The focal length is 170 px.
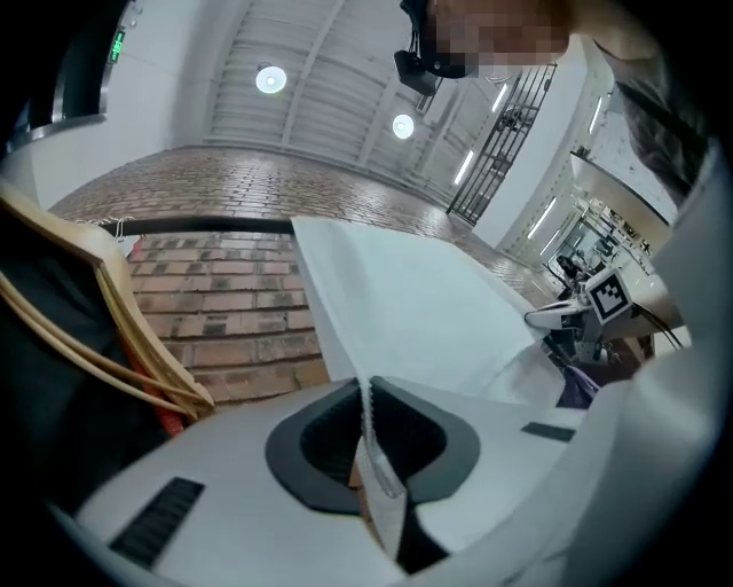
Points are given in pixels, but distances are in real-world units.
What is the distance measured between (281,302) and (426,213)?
2.36 metres

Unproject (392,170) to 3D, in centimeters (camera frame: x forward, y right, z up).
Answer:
(426.0, 75.7, 334.7)

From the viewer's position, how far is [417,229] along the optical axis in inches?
51.19

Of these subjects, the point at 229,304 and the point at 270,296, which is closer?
the point at 229,304

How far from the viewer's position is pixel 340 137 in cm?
322.0

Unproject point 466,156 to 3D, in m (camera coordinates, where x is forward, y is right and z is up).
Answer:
(4.363, 3.330, 4.375)

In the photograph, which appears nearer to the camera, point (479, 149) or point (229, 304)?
point (229, 304)

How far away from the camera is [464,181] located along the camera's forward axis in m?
3.29

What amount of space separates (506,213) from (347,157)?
3.73 meters

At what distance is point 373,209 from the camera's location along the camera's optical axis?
1286 mm

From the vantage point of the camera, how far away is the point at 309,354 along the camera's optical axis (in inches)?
12.53

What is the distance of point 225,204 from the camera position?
60.1 centimetres

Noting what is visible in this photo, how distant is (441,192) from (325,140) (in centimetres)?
402.8

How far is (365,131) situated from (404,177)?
1712 millimetres

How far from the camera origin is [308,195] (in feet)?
3.32

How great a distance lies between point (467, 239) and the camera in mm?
2091

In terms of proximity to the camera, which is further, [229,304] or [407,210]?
[407,210]

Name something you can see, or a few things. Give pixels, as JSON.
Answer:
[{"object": "rail", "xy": [207, 226]}, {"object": "cloth", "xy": [401, 299]}]
